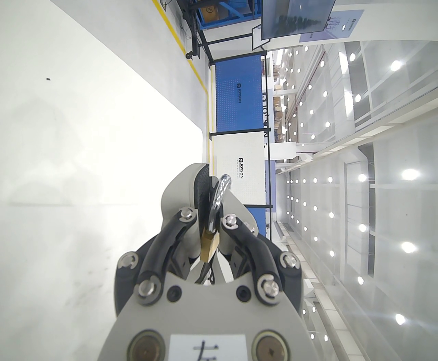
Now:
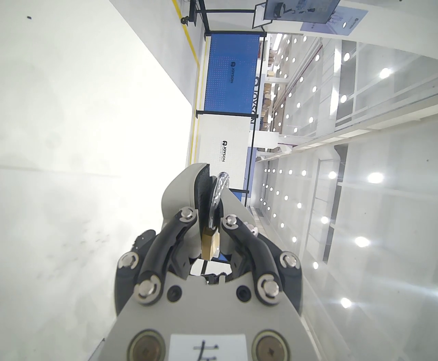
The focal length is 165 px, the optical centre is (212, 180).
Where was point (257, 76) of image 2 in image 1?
[264, 92]
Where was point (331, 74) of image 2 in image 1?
[340, 76]
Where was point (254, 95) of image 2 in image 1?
[264, 110]
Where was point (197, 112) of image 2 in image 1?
[210, 134]
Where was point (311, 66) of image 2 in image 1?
[317, 72]
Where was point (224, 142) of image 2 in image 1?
[240, 159]
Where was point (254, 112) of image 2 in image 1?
[266, 126]
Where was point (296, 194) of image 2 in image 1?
[326, 202]
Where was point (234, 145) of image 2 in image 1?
[250, 160]
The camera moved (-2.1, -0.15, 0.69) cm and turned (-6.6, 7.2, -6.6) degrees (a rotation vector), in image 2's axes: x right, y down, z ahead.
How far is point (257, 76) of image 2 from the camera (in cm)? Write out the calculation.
Same point in image 1: (264, 92)
Lens distortion: small
Without the rotation = (264, 92) rotated by (6.6, -7.2, 6.6) degrees = (256, 76)
Disparity in x = 256 − 257 = -1 px, too small to triangulate
Estimated depth ≈ 291.1 cm
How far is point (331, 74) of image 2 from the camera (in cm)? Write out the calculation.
Same point in image 1: (340, 76)
Lens distortion: too large to triangulate
Estimated depth ≈ 385.5 cm
